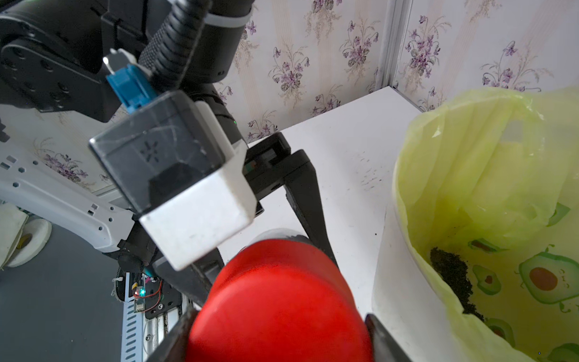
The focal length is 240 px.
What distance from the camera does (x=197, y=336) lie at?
0.248 feet

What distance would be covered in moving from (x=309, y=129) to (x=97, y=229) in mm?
558

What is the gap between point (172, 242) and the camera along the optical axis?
0.251ft

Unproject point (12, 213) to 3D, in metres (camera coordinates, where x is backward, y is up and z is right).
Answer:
(-0.586, -0.078, -0.715)

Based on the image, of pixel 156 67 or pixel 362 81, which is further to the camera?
pixel 362 81

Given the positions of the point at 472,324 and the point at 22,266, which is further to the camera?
the point at 22,266

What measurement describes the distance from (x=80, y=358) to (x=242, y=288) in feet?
1.92

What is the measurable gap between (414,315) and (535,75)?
0.53m

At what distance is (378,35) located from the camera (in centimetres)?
72.8

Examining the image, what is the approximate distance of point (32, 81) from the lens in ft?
0.49

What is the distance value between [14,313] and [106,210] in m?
0.41

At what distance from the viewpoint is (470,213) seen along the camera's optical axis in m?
0.34

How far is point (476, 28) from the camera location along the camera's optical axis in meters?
0.54

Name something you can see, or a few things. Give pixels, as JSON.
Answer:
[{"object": "lined bin", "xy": [386, 244]}]

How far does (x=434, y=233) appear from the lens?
15.41 inches

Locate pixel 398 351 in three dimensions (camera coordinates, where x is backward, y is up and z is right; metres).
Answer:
(-0.074, -0.049, 0.033)

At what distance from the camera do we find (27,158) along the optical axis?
0.28 metres
